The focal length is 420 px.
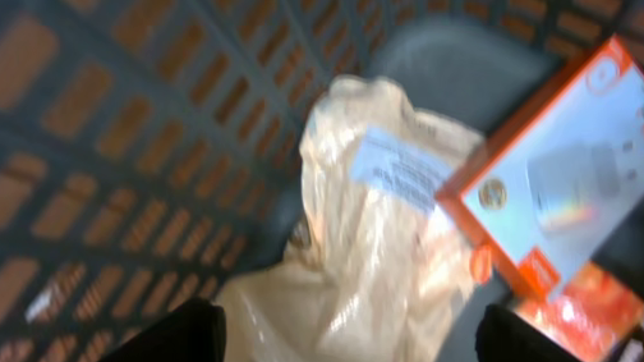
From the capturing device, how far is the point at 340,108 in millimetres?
257

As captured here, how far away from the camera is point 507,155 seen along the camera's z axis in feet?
0.695

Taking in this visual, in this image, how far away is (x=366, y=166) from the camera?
24.3 centimetres

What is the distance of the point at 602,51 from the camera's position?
8.81 inches

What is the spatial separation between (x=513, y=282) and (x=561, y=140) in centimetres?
8.4

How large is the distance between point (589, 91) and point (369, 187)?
134 mm

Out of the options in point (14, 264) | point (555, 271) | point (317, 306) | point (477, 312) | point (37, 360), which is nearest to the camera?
point (14, 264)

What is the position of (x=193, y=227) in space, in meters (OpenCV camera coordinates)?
(-0.069, 0.025, 0.230)

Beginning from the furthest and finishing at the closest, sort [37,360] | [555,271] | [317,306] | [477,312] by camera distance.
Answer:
[477,312]
[317,306]
[555,271]
[37,360]

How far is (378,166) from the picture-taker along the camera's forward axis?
24.1 cm

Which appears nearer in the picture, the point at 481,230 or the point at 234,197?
the point at 481,230

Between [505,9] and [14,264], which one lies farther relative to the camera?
[505,9]

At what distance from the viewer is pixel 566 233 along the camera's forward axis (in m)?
0.212

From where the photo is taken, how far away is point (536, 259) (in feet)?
0.686

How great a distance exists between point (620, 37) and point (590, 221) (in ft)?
0.369

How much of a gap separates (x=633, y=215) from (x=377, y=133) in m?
0.171

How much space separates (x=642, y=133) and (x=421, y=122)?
12.6cm

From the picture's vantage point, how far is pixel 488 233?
20.8cm

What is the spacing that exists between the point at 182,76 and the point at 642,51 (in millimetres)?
254

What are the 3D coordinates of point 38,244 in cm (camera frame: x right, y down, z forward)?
(-10.3, 2.3, 15.8)

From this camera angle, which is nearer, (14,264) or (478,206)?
(14,264)

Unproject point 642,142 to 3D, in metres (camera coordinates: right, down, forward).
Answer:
(0.184, -0.022, 0.224)

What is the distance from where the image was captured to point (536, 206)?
0.210 m
